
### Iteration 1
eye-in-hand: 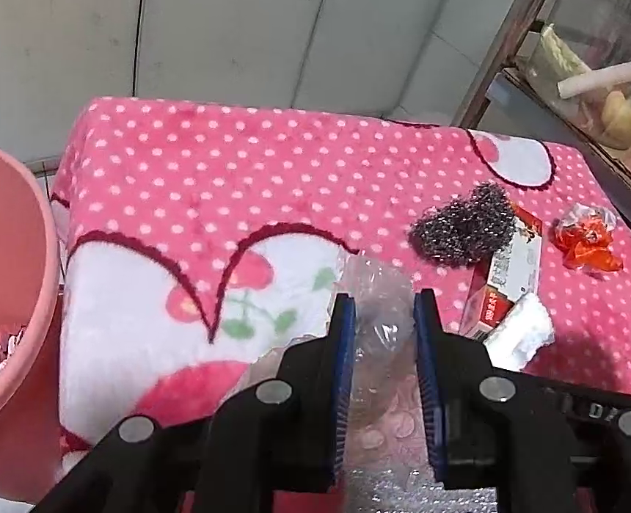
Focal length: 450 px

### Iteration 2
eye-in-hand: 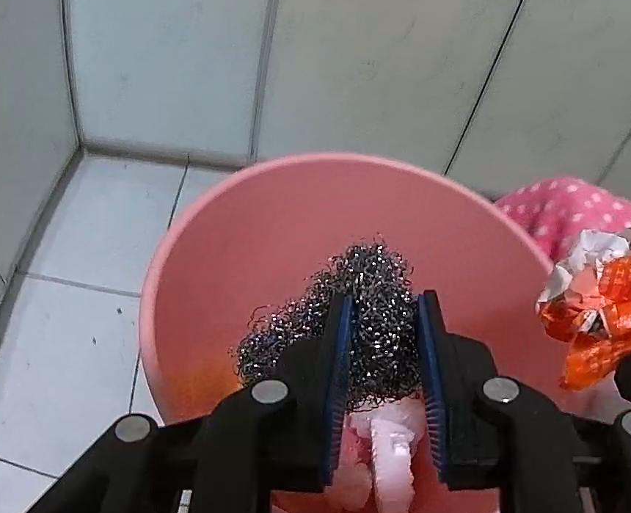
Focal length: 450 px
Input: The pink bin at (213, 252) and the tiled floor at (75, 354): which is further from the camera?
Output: tiled floor
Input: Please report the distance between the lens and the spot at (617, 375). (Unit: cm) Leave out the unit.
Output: 12.5
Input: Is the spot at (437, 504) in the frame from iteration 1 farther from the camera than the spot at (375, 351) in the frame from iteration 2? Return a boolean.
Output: True
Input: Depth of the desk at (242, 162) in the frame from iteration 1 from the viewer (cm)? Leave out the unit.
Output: 32.0
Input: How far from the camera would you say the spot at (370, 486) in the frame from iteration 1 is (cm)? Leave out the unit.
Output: 19.9
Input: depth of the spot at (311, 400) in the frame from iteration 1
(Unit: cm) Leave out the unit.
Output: 8.4
